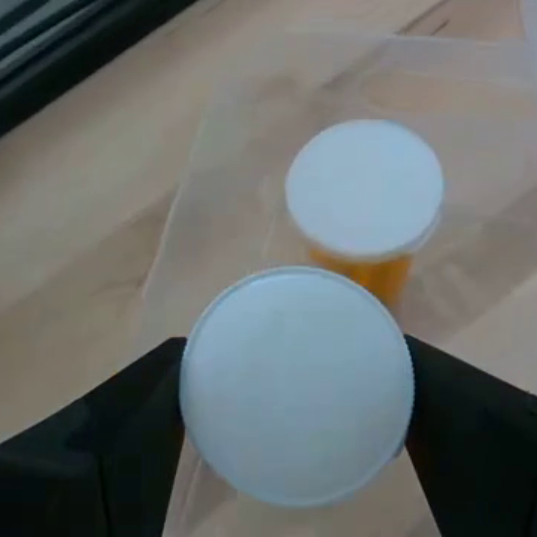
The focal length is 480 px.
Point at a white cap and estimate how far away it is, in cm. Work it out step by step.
Pixel: (299, 366)
Endpoints: (297, 267), (297, 506)
Span in the image = 506 - 267 = 239 px
Real span: about 4.3 cm
Distance = focal length * real span / span in the image = 480 * 4.3 / 239 = 8.6 cm
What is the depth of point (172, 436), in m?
0.089
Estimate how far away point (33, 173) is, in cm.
25.3
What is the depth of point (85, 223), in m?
0.238
